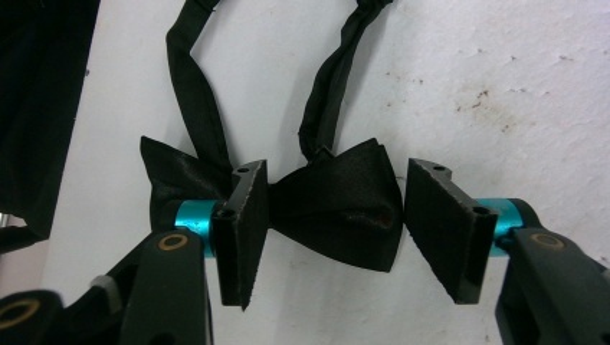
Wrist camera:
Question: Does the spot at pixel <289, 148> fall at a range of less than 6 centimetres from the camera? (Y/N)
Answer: N

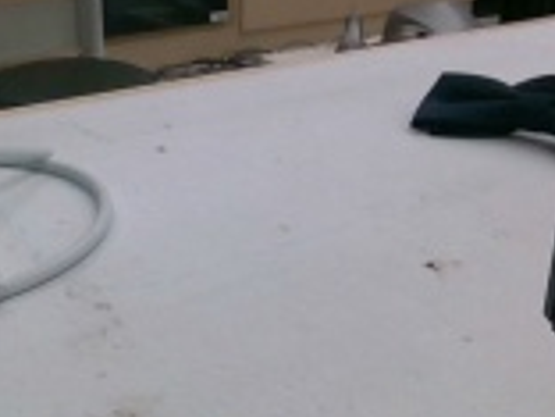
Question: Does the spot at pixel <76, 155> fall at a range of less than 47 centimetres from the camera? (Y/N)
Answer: Y

